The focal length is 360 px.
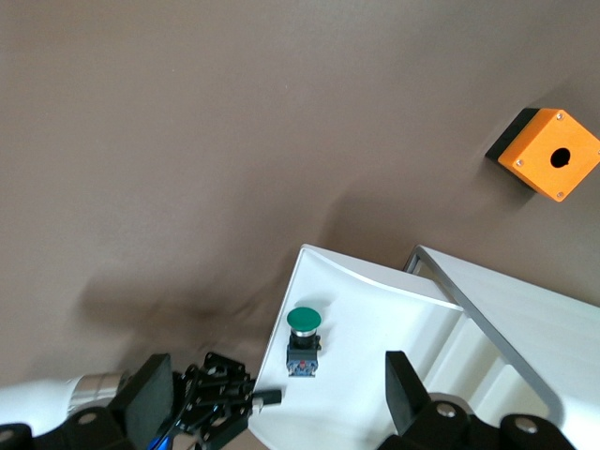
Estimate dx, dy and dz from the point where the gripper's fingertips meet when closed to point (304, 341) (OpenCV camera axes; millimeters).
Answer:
(13, 68, 238)

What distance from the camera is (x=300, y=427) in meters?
0.483

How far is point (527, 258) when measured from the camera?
0.499 m

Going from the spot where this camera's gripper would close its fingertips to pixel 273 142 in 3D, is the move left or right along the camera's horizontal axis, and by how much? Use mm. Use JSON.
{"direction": "left", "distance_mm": 24}

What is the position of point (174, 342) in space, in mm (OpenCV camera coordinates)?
(-191, 174, 541)

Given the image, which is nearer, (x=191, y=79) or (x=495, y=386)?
(x=495, y=386)

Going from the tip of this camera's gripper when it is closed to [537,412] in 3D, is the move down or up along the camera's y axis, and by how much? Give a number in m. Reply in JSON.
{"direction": "down", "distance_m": 0.079}

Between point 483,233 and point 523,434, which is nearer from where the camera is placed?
point 523,434

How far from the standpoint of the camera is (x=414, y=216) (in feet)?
1.561

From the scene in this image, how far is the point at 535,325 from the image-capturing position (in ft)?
1.123

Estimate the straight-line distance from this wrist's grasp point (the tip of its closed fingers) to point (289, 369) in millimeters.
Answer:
275

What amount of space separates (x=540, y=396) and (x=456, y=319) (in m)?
0.143

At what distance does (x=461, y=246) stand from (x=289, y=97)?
30.0cm

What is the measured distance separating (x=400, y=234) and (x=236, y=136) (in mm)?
247

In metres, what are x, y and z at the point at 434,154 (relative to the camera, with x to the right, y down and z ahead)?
(0.164, -0.089, 0.447)

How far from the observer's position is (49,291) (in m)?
0.506

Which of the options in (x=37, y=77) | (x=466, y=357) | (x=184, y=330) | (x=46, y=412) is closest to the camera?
(x=466, y=357)

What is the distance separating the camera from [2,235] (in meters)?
0.477

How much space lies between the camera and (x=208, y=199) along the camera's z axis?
0.464 m

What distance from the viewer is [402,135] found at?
0.439 metres

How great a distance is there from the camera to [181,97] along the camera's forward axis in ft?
1.381

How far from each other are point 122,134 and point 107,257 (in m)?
0.170

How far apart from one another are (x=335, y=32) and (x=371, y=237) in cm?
25.2

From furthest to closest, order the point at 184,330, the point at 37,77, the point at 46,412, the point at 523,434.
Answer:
the point at 184,330
the point at 37,77
the point at 46,412
the point at 523,434

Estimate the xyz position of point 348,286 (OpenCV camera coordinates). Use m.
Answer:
(0.052, 0.068, 0.413)

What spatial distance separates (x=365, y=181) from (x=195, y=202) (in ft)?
0.715
